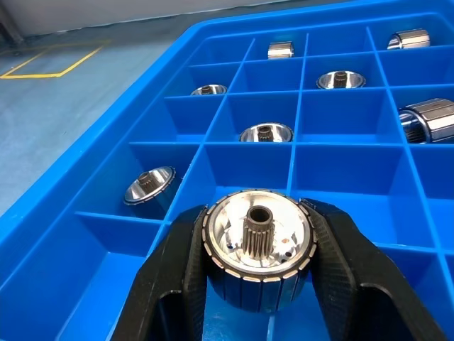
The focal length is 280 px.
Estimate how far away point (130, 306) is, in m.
0.061
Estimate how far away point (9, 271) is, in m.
0.108
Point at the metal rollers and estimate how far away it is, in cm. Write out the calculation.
Position in the image: (257, 245)
Edge pixels: (259, 190), (259, 311)
Apparent size = 311 − 190 = 121 px
Actual size ≈ 3.7 cm
Depth = focal length × actual size ÷ apparent size = 280 × 3.7 ÷ 121 = 8.6 cm
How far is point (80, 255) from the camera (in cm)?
14.0
